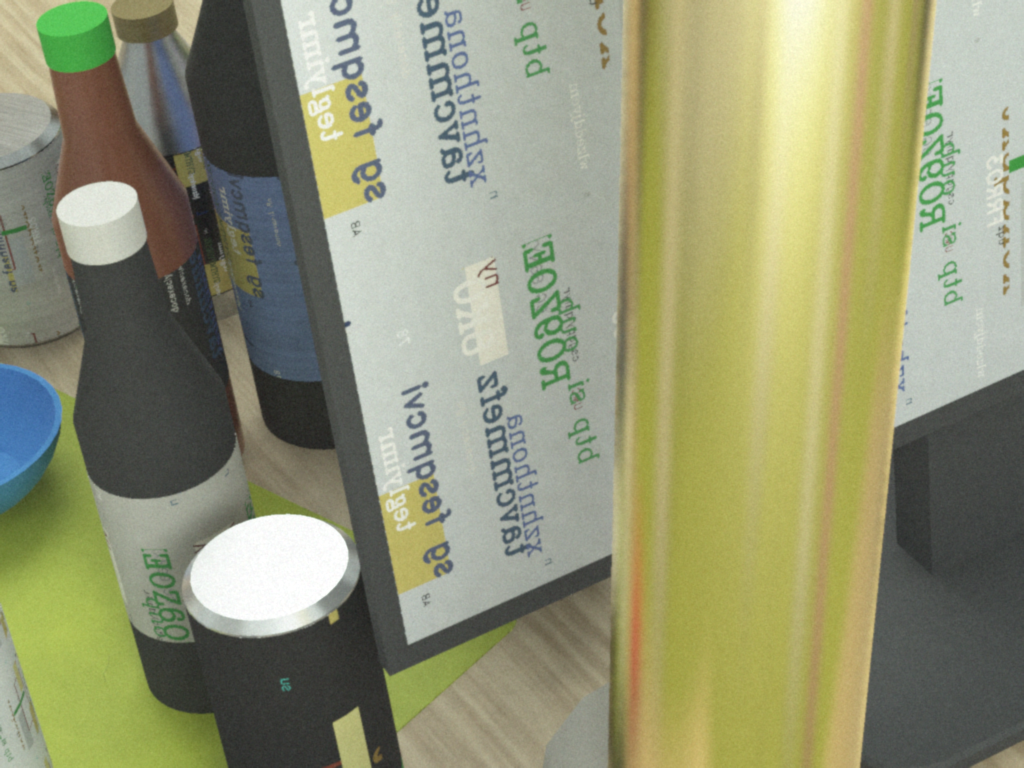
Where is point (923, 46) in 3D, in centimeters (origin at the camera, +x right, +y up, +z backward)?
(8.7, 7.1, -53.0)

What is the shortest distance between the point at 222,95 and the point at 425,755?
0.29 meters

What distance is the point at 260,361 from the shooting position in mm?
1155

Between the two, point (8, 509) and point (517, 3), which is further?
point (8, 509)

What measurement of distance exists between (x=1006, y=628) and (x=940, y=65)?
247 millimetres

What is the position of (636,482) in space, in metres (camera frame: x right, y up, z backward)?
(0.029, -0.023, -0.594)

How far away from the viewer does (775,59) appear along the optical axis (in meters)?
0.51

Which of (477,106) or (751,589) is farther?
(477,106)

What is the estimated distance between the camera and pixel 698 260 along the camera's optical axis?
1.784ft

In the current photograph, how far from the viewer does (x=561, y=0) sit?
0.79 metres

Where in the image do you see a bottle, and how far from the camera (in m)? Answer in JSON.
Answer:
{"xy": [148, 434], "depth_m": 0.951}

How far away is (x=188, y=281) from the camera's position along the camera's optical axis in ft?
3.62

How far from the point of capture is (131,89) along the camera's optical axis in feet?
3.93

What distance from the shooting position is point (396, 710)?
3.356 feet

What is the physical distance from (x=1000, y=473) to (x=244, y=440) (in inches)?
14.19

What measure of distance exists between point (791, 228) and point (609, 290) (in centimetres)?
32.9

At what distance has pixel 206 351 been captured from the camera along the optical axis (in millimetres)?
1127

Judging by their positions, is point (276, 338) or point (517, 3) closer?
point (517, 3)
